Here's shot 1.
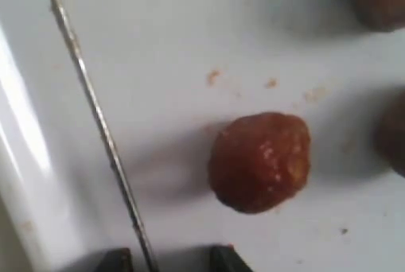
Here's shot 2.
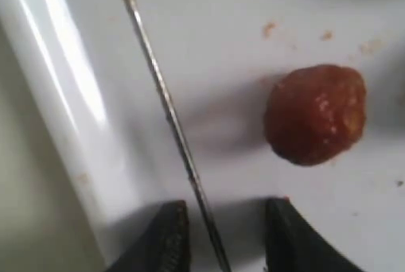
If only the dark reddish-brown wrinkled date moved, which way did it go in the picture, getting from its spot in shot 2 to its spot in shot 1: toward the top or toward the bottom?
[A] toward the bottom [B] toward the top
A
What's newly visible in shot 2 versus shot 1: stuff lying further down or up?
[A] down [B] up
A
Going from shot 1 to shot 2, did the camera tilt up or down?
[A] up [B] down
B
